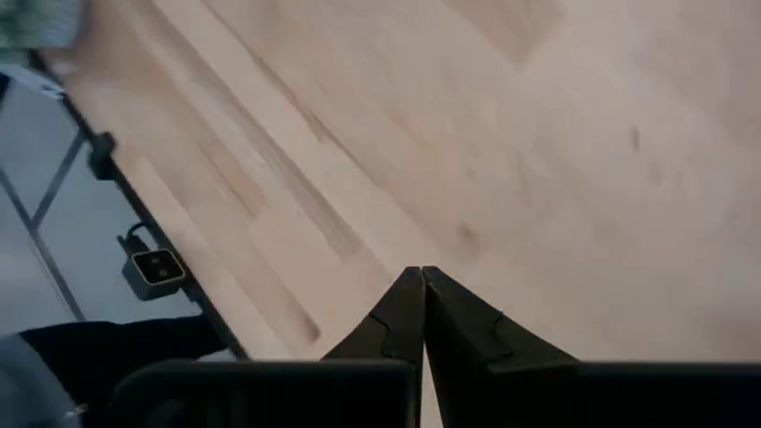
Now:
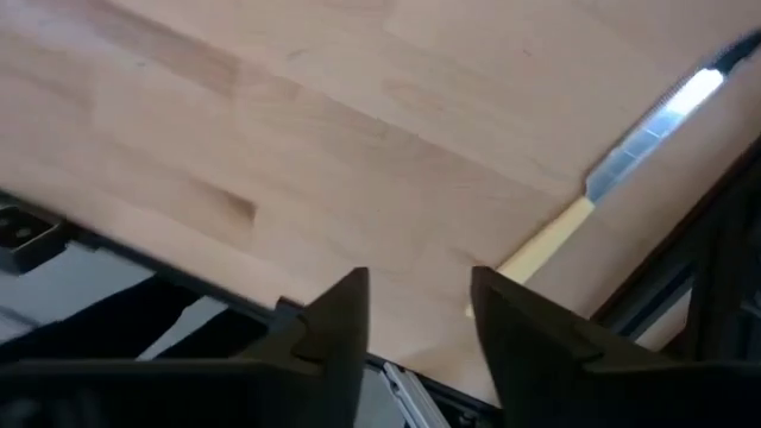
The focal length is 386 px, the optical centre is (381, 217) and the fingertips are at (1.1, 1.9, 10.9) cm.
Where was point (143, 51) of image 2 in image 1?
[304, 206]
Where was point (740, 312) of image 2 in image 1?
out of view
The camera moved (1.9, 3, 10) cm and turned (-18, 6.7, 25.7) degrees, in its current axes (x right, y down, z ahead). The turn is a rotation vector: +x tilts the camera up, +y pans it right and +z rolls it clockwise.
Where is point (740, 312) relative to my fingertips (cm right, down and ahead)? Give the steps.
In image 1: out of view, so can't triangulate
Depth by eye ≈ 18.6 cm
Right of the camera ≈ 17.5 cm
Down from the camera ≈ 4.6 cm
Offset = (right, down, depth) − fingertips = (17.5, 4.6, 18.6) − (1.1, 1.9, 10.9) = (16.4, 2.7, 7.7) cm
Between the fingers? no
